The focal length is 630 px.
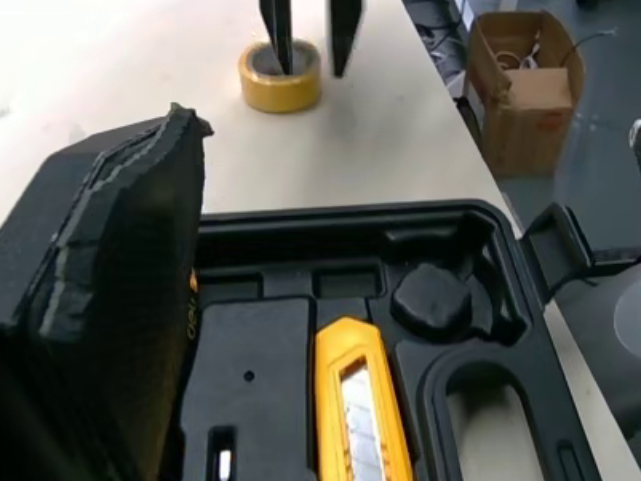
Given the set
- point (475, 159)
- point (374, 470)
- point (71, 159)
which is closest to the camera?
point (71, 159)

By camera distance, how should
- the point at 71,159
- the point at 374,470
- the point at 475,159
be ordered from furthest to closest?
the point at 475,159 > the point at 374,470 > the point at 71,159

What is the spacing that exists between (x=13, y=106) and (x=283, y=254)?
0.23 metres

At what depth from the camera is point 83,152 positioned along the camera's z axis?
74mm

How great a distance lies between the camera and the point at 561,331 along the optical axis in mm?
254

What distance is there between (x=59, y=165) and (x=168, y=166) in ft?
0.04

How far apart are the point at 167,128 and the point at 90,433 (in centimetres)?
4.0

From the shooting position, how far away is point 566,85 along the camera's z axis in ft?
4.30

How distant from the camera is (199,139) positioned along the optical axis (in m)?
0.10

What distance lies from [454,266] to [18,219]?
0.22 meters

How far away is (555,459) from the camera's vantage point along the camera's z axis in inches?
7.61

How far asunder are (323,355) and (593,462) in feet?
0.32

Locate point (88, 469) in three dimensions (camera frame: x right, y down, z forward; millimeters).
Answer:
(-24, 24, 69)

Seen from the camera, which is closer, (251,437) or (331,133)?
(251,437)

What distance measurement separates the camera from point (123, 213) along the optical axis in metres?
0.07

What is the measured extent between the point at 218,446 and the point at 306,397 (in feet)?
0.11

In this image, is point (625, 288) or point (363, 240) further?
point (625, 288)

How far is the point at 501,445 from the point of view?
0.22 m

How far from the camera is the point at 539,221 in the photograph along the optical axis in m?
0.23

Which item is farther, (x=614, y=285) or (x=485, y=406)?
(x=614, y=285)

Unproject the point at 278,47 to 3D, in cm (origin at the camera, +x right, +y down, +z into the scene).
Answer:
(-2.4, -11.1, 35.3)

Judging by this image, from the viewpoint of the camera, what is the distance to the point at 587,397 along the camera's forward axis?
0.770 feet

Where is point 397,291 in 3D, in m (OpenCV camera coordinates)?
(0.030, 0.020, 0.246)
